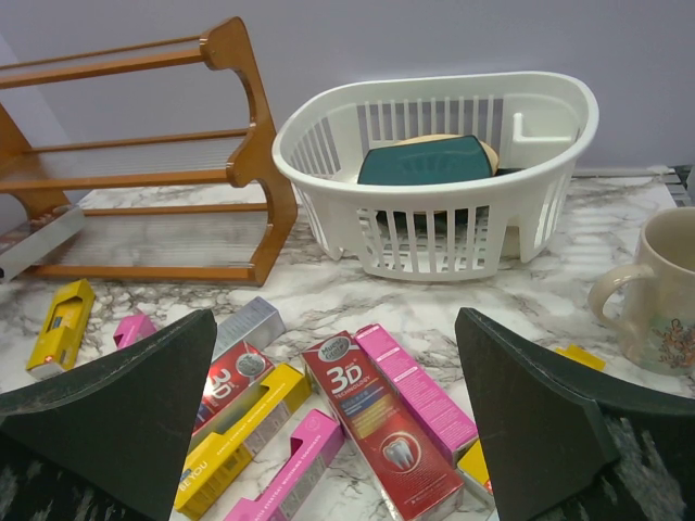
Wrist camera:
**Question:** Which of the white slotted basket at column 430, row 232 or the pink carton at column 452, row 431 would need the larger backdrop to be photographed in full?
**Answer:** the white slotted basket

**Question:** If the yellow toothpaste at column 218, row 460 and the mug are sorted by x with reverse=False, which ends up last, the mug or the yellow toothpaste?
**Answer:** the mug

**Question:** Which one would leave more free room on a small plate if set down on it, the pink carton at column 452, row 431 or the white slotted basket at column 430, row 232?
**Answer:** the pink carton

